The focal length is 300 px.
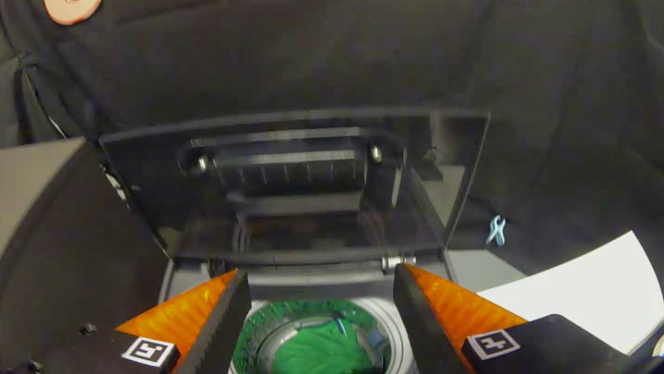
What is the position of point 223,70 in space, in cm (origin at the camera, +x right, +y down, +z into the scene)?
(-27.4, -33.0, 65.8)

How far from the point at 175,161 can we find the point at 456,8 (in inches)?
28.14

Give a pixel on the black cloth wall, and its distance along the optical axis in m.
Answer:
(312, 43), 0.621 m

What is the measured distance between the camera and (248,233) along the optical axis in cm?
34.8

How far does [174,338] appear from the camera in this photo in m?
0.085

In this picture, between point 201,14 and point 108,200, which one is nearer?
point 108,200

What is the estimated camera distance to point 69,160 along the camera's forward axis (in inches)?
8.87

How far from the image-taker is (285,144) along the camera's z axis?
25.0 centimetres

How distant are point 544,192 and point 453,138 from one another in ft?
3.308

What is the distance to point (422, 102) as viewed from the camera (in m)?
0.746

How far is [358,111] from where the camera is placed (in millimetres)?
233

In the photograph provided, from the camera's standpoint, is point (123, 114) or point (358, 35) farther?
point (123, 114)

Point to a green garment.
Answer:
[321,361]

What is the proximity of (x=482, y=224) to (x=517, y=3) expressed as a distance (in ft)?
3.134

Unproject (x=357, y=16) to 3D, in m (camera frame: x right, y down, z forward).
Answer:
(0.063, -0.443, 0.572)

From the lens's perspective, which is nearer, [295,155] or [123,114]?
[295,155]

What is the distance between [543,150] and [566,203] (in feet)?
0.971

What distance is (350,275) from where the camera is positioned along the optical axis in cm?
41.8

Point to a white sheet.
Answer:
(588, 297)

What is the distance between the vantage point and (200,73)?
2.161 feet
